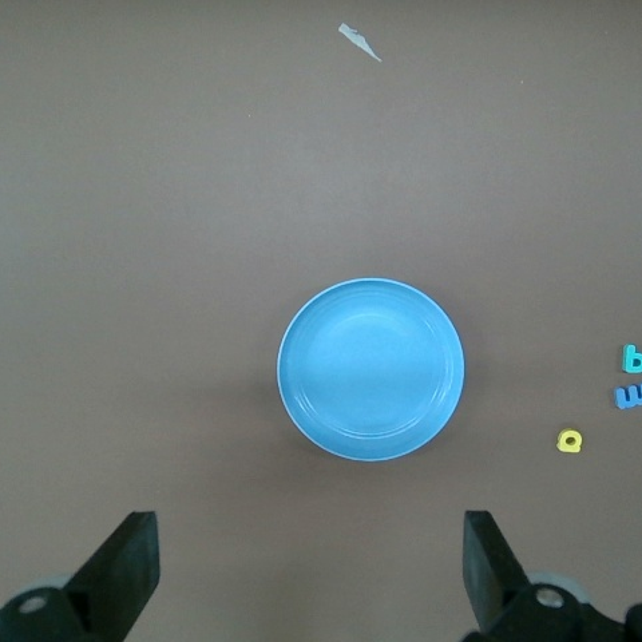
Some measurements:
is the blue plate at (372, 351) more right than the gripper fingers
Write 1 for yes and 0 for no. 1
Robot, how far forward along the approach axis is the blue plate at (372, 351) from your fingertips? The along-axis distance from the fingertips to the blue plate at (372, 351) works out to 40.2 cm.
